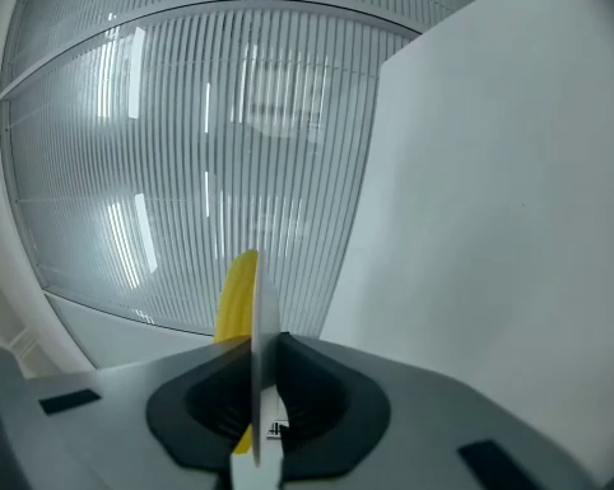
Q1. As seen in the photo, which lies farther from the camera: pixel (284,270) or pixel (275,176)?
A1. pixel (284,270)

Q2. What's the z-distance of pixel (354,164) from the camera?
A2. 46.9 cm

Q3. Out of pixel (252,94) and pixel (161,215), which one is the farther away?
A3. pixel (161,215)

Q4. i need the depth for pixel (319,250)
A4. 56.2 cm

Q5. please estimate depth for pixel (161,241)
A5. 48.2 cm

Q6. Pixel (161,215) is how far from pixel (252,94)?
A6. 40.9 cm

